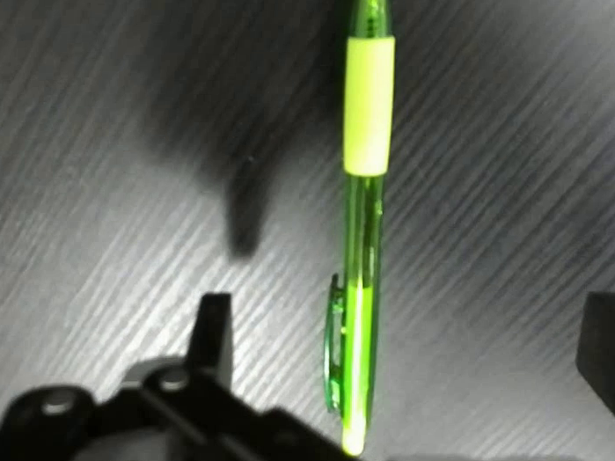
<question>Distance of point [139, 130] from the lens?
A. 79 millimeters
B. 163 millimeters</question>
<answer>B</answer>
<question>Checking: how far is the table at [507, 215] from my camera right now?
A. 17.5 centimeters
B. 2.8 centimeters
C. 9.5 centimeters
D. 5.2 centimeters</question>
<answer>A</answer>
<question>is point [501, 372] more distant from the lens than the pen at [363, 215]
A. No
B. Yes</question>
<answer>B</answer>
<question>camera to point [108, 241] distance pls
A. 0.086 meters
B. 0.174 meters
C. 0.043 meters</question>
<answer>B</answer>
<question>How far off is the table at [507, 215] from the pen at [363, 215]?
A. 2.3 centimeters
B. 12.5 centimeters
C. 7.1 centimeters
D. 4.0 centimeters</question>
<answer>D</answer>
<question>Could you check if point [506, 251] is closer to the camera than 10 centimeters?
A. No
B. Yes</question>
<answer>A</answer>
